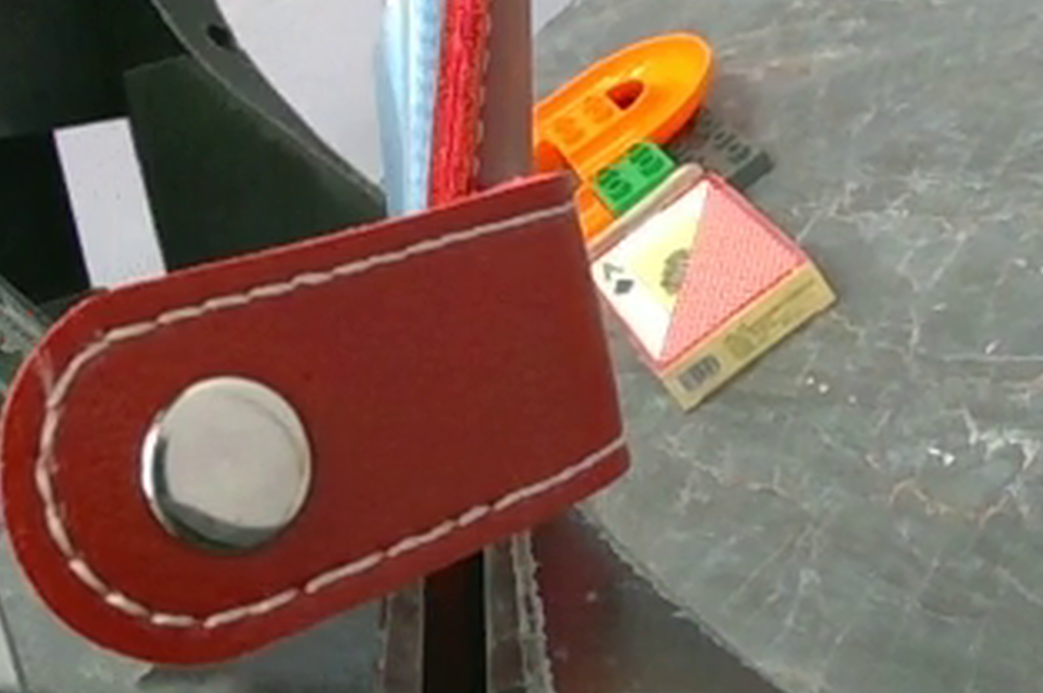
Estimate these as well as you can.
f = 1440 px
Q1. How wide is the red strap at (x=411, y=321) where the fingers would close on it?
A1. 0.022m

